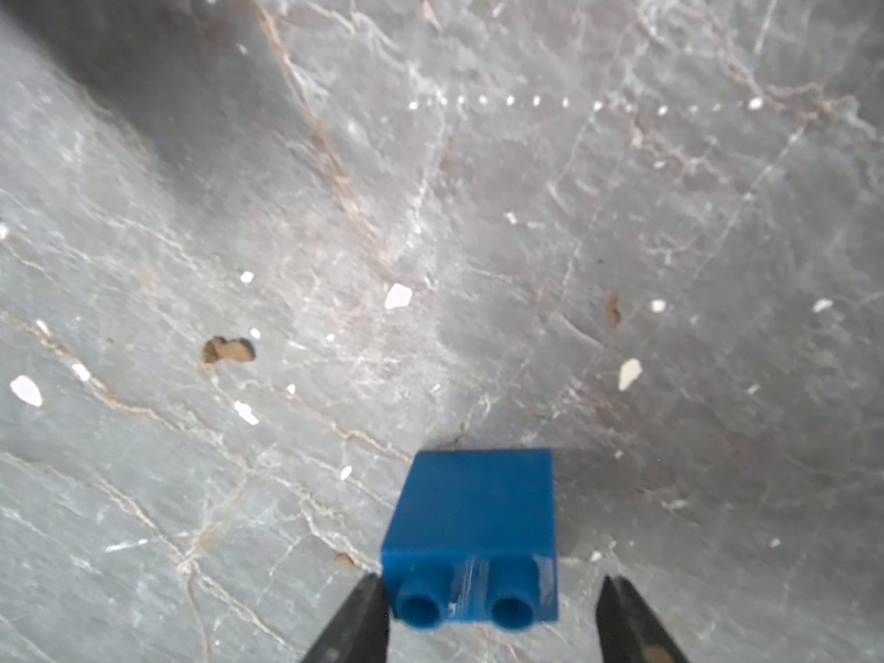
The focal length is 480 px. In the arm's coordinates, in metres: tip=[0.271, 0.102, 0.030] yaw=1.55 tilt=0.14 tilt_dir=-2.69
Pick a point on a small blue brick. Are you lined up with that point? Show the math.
Small blue brick: at (470, 513)
Spot straight below the gripper: (502, 600)
Error right in the image ≈ -0.006 m
Error up in the image ≈ 0.015 m
Image right, in the arm's axes = (cos(yaw), sin(yaw)) = (cos(1.55), sin(1.55)) = (0.021, 1.000)
Image up, in the arm's axes = (-sin(yaw), cos(yaw)) = (-1.000, 0.021)
Move = error right * image right + error up * image up = -0.006 * (0.021, 1.000) + 0.015 * (-1.000, 0.021) = (-0.015, -0.006) m
New position = tip + move = (0.271, 0.102) + (-0.015, -0.006) = (0.256, 0.096) m
Length of the move = sqrt((-0.015)^2 + (-0.006)^2) = 0.016 m
Lined up (within 0.02 m)? 0.016 < 0.02, so yes
